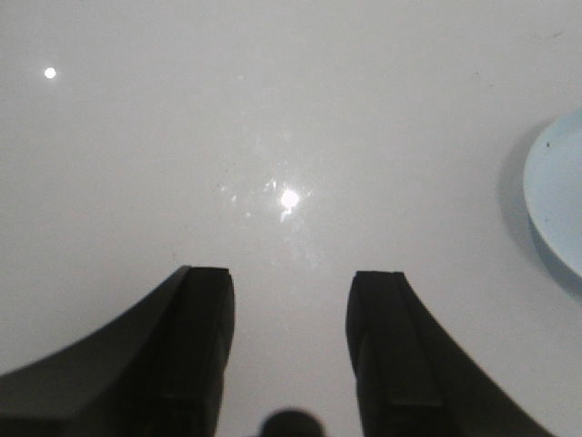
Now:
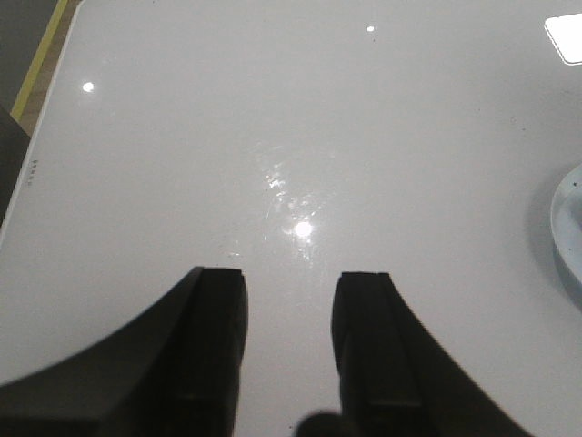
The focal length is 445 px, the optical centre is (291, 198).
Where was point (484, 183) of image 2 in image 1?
[450, 152]
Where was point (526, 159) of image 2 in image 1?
[495, 120]
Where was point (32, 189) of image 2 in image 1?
out of view
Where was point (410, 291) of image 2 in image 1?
hidden
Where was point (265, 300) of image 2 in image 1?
hidden
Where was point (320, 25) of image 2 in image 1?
out of view
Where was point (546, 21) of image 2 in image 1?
out of view
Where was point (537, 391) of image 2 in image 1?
[519, 383]
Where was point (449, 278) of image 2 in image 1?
[418, 264]
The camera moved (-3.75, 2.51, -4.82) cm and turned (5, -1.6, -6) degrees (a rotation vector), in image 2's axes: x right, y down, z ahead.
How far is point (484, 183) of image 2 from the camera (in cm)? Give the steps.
Match in image 1: (450, 152)
Lens distortion: small
With the camera's turn undone = (450, 152) rotated by (-5, 1.6, 6) degrees = (465, 208)
Parallax in y = 208 - 183 = 25 px
Pixels from centre = 208 - 198 = 10 px
Depth = (focal length · move down - pixels from centre · move ahead) / parallax = (445 · 2.51 - 10 · (-4.82)) / 25 = (1116.95 - (-48.2)) / 25 = 1165.15 / 25 = 46.6 cm
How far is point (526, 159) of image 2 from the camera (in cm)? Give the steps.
Match in image 1: (495, 120)
Lens distortion: small
With the camera's turn undone = (495, 120) rotated by (-5, 1.6, 6) degrees = (513, 181)
Parallax in y = 181 - 159 = 22 px
Pixels from centre = 181 - 198 = -17 px
Depth = (focal length · move down - pixels from centre · move ahead) / parallax = (445 · 2.51 - (-17) · (-4.82)) / 22 = (1116.95 - 81.94) / 22 = 1035.01 / 22 = 47.0 cm
